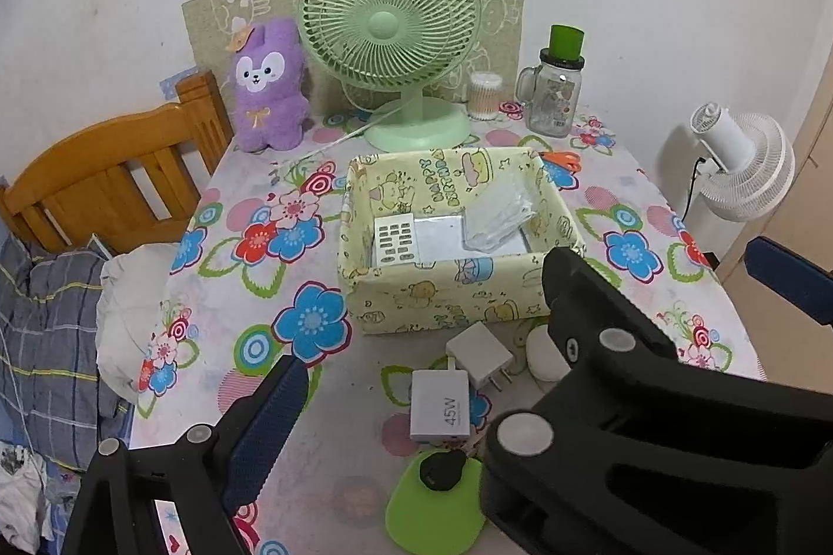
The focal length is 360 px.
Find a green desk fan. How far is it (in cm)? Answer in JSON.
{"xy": [390, 6], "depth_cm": 31.7}
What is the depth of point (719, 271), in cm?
120.8
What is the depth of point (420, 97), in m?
0.523
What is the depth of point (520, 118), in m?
0.607
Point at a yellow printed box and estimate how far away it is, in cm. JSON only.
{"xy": [429, 184], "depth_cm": 38.4}
